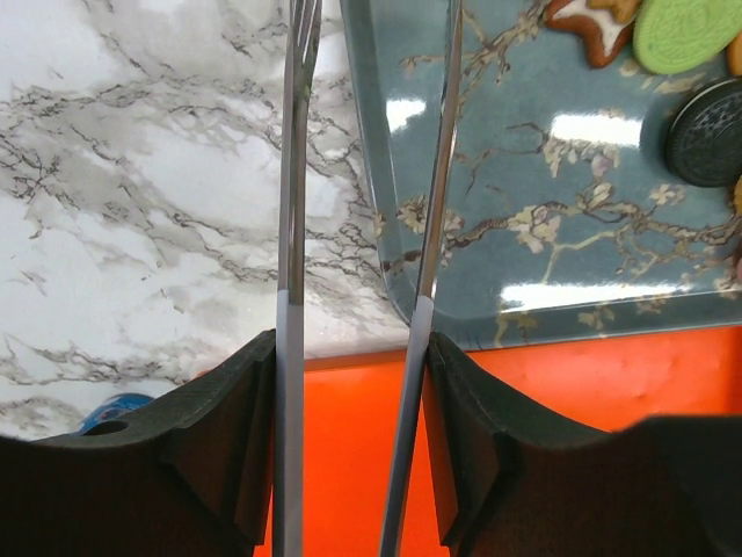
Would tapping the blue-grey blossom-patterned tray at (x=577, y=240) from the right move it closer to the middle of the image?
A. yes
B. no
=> A
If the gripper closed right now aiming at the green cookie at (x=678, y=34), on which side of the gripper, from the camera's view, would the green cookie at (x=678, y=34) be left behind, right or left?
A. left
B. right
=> B
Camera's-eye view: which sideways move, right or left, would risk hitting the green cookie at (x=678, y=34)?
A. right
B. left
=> A
